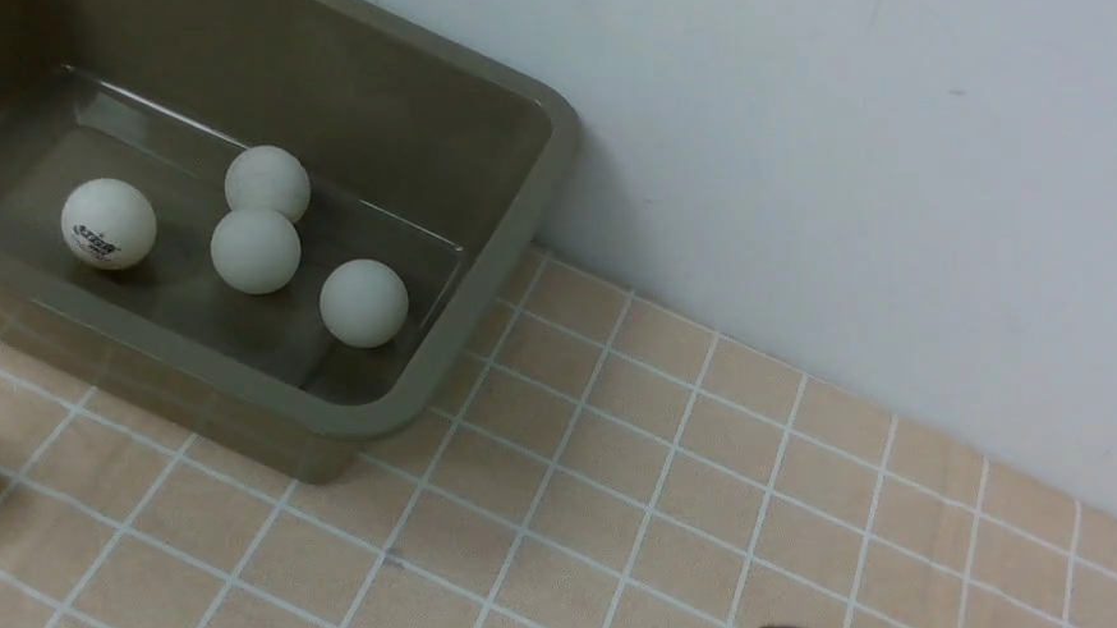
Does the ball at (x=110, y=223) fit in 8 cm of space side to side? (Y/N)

Y.

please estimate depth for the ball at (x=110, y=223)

The distance between the lens and the ball at (x=110, y=223) is 0.521 m.

